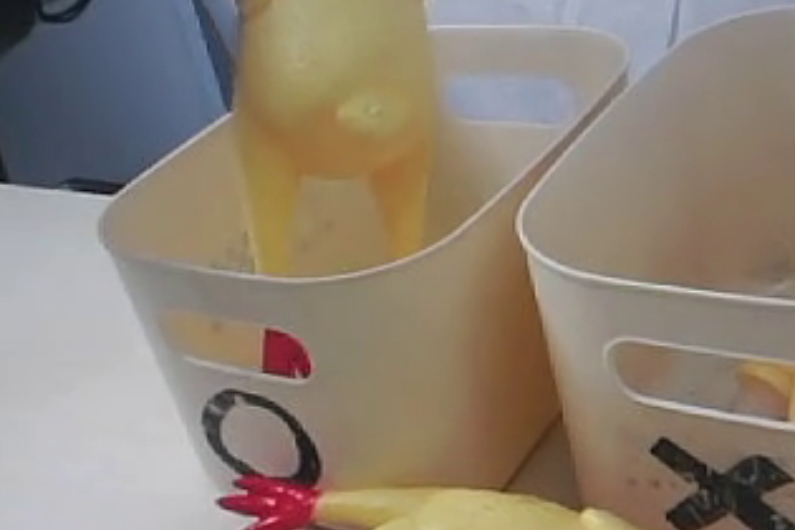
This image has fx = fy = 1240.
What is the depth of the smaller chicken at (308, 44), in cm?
49.9
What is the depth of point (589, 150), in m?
0.495
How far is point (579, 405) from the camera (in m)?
0.450
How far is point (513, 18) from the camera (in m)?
0.805
